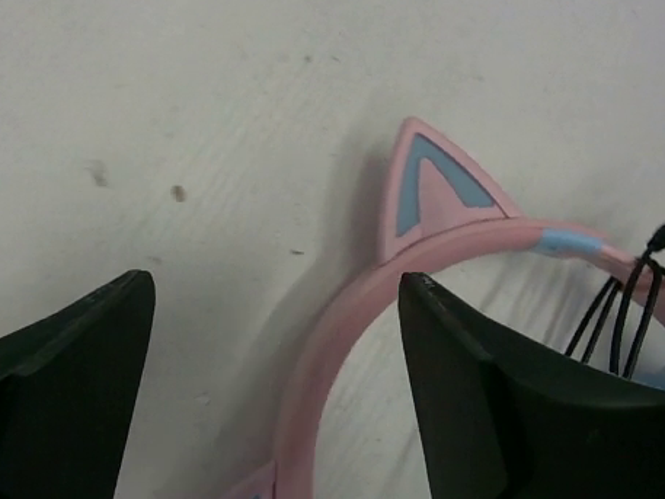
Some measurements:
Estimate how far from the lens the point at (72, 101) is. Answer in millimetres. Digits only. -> 180
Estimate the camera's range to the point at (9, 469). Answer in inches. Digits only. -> 3.0
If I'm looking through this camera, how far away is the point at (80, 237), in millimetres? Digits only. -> 180
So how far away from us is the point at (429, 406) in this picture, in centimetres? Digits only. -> 12.1
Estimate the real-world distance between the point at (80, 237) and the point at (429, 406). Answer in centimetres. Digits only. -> 12.3
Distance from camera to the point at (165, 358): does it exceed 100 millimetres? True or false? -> True
